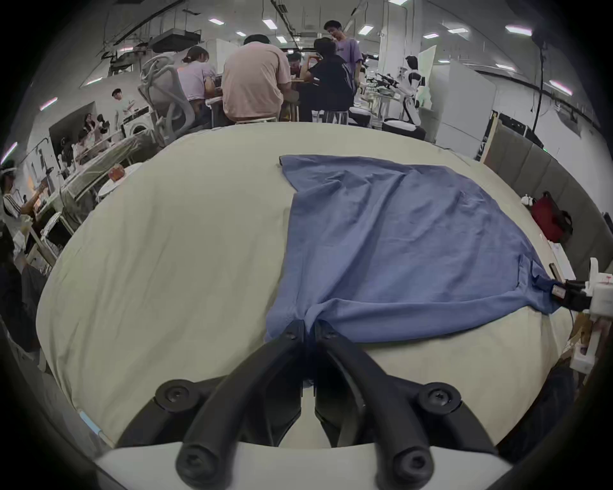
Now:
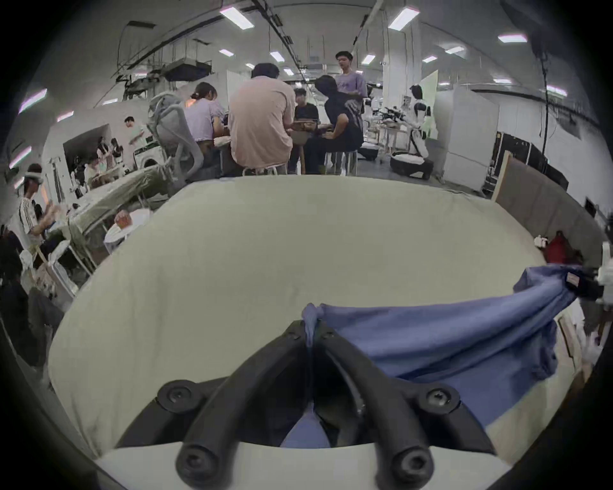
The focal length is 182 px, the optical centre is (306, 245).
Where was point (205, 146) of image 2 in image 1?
[197, 105]
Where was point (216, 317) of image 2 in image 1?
[207, 208]
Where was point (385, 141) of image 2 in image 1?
[378, 109]
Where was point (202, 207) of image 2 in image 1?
[196, 147]
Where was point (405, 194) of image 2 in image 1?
[393, 140]
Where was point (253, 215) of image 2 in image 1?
[246, 145]
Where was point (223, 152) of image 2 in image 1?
[215, 110]
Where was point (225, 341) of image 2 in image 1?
[214, 223]
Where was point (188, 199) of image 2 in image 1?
[181, 145]
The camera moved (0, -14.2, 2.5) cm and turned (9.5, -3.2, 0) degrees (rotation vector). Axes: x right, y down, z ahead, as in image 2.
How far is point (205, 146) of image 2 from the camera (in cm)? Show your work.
Match in image 1: (197, 105)
Lens distortion: too large to triangulate
Estimated depth ≈ 121.0 cm
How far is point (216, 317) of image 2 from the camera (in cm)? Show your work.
Match in image 1: (207, 208)
Lens distortion: too large to triangulate
Estimated depth ≈ 27.6 cm
